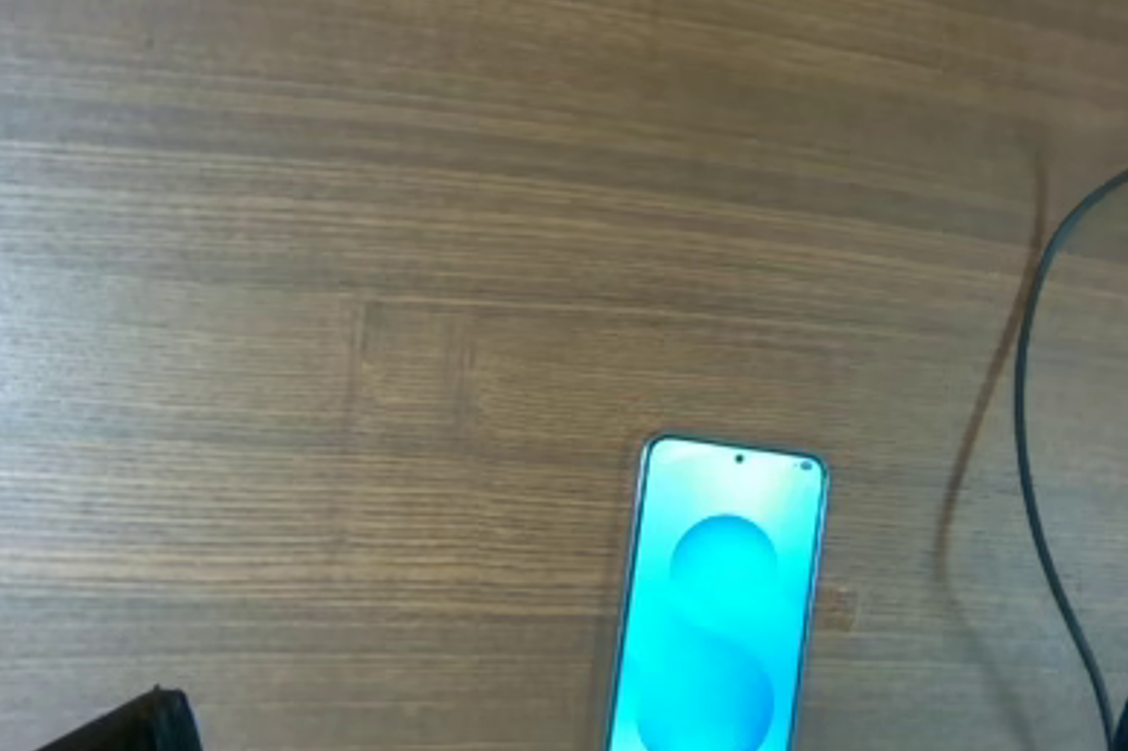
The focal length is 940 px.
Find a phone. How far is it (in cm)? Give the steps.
Pixel: (732, 497)
Endpoints: (621, 637), (802, 660)
Size in pixels = √((802 − 621)² + (660 − 637)²) = 182 px
Actual size ≈ 6.8 cm
Distance from the camera = focal length × actual size / size in pixels = 940 × 6.8 / 182 = 35.1 cm
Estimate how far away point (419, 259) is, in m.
0.324
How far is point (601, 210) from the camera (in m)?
0.341
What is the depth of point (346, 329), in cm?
31.7
